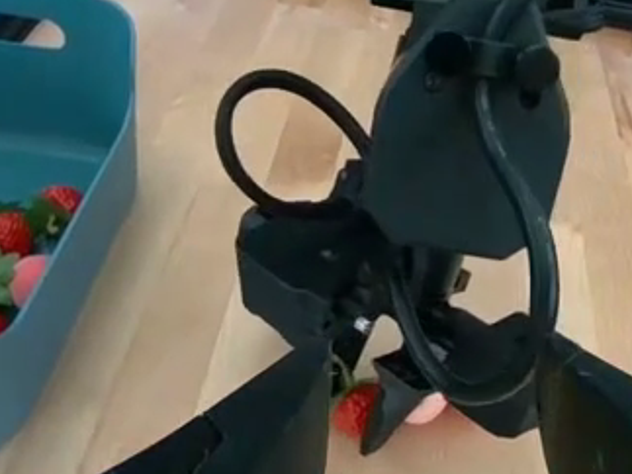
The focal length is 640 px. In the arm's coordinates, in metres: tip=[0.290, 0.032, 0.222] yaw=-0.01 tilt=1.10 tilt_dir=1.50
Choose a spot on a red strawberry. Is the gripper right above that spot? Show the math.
Red strawberry: pixel (355, 408)
Where the gripper would land: below the picture
Gap right in the picture ≈ -0.002 m
Gap up in the picture ≈ 0.107 m
Picture right, in the arm's axes = (cos(yaw), sin(yaw)) = (cos(-0.01), sin(-0.01)) = (1.000, -0.010)
Picture up, in the arm's axes = (-sin(yaw), cos(yaw)) = (0.010, 1.000)
Move = gap right × picture right + gap up × picture up = -0.002 × (1.000, -0.010) + 0.107 × (0.010, 1.000) = (-0.001, 0.107) m
Target = tip + move = (0.290, 0.032) + (-0.001, 0.107) = (0.289, 0.139) m
Distance to move = √((-0.001)² + 0.107²) = 0.107 m
Lined up (within 0.02 m)? 0.107 ≥ 0.02, so no
